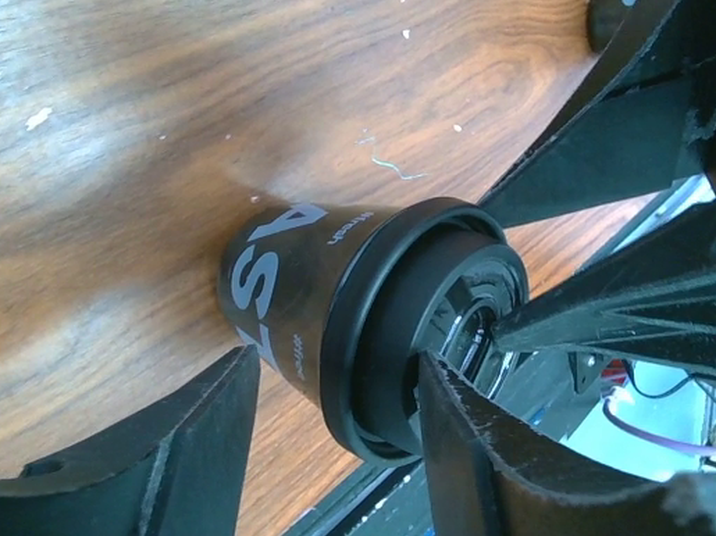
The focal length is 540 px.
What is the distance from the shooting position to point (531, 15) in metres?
0.33

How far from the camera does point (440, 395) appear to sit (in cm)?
10.7

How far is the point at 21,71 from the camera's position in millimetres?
168

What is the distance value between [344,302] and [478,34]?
224 mm

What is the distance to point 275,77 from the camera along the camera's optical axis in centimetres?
22.6

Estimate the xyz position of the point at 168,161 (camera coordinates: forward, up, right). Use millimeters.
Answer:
(204, 40, -71)

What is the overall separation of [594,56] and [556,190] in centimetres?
26.7

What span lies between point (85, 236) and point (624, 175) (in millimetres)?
186

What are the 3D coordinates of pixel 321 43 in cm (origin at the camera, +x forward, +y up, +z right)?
(23.8, 9.9, -1.6)

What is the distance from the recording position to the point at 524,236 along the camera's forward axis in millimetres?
386

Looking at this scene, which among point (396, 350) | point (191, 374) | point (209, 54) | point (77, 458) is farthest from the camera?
point (191, 374)

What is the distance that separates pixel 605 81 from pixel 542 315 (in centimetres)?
7.0

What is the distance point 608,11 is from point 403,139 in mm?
195

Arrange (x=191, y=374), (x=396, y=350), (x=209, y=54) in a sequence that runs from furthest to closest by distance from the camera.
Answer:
(x=191, y=374) → (x=209, y=54) → (x=396, y=350)

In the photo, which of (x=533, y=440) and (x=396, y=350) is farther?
(x=396, y=350)

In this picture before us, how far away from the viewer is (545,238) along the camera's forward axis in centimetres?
40.7

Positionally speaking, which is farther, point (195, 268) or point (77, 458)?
point (195, 268)

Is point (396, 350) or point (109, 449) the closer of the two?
point (109, 449)

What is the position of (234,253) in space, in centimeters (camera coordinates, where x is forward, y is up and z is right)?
(21.2, 0.6, -4.8)

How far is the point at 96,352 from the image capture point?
201 millimetres

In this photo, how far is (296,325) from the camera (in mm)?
165

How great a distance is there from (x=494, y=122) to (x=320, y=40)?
0.459ft

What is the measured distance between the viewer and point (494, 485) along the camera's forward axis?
66 mm
